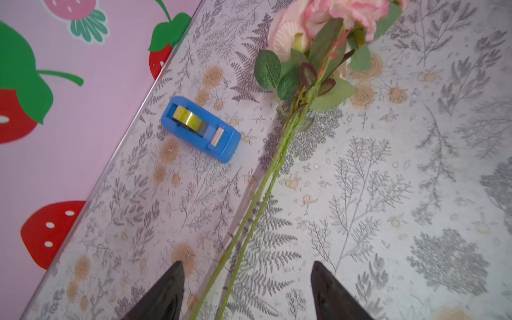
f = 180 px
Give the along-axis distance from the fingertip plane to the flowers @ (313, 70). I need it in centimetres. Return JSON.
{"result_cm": 15.4}
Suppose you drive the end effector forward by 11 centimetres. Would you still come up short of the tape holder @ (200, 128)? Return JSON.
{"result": true}
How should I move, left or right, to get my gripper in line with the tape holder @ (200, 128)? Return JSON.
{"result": "left"}
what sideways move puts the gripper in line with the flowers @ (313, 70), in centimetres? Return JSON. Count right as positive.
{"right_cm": 6.8}
